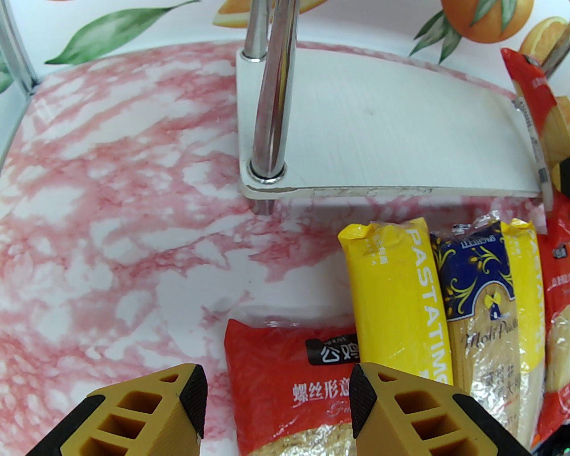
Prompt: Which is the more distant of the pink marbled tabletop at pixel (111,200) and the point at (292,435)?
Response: pink marbled tabletop at pixel (111,200)

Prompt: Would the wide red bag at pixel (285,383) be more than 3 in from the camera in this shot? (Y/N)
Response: Y

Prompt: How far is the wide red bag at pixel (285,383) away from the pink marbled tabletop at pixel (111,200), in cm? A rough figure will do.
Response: 24

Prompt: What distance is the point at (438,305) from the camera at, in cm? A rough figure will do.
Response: 20

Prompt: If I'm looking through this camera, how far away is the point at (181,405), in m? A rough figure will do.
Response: 0.07

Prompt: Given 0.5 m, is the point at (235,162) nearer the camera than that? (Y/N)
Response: Y

